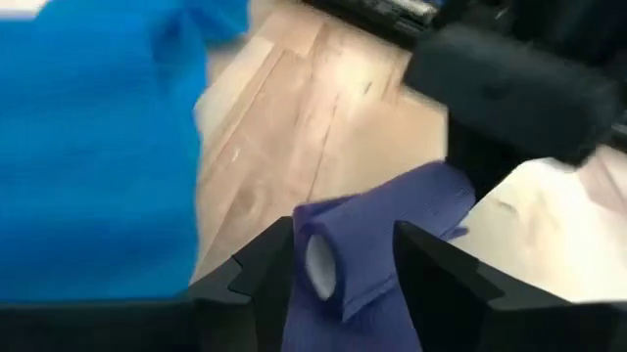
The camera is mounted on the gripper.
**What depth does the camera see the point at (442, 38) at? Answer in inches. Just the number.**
3.3

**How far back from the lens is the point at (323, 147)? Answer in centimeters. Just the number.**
18.8

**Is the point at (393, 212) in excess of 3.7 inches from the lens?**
Yes.

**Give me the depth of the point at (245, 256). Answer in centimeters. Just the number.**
7.4

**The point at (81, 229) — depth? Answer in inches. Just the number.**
4.3

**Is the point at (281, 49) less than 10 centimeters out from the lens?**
No.

